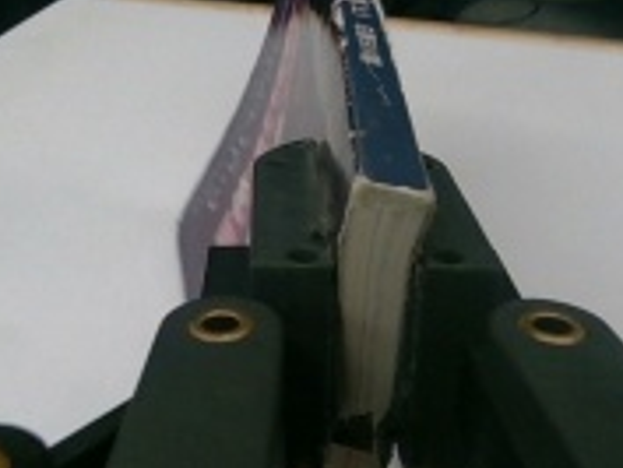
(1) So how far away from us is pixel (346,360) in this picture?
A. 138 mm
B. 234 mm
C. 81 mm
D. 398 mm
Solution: C.
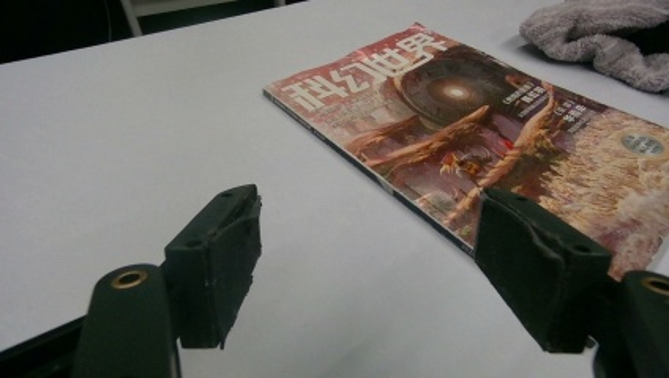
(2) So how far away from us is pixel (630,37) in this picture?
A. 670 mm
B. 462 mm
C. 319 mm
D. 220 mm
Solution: C.
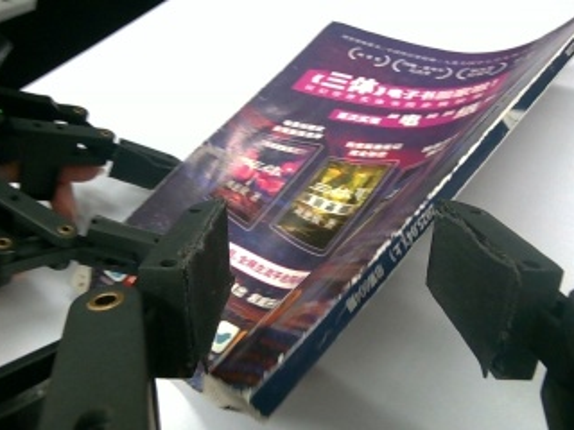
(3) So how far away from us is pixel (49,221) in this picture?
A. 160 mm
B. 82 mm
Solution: A.
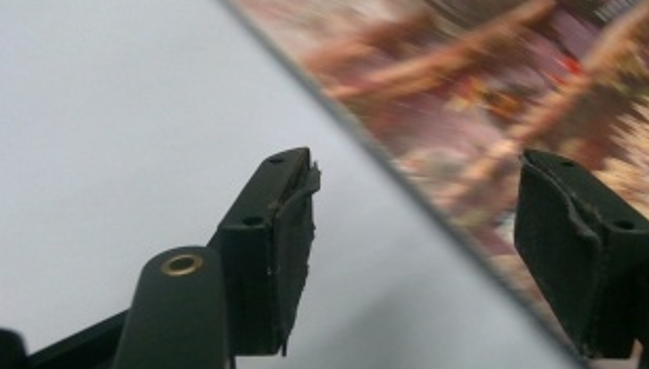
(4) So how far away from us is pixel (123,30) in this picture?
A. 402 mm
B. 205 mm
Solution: B.
